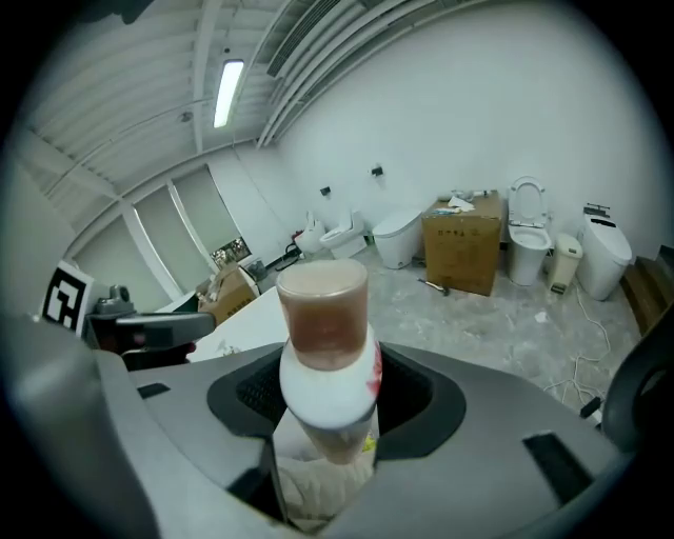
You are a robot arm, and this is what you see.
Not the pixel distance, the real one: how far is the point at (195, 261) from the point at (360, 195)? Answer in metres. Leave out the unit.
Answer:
3.25
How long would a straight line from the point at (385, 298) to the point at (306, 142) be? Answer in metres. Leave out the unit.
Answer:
2.86
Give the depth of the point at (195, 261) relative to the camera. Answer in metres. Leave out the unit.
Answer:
2.46
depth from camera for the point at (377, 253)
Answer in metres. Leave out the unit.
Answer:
2.25
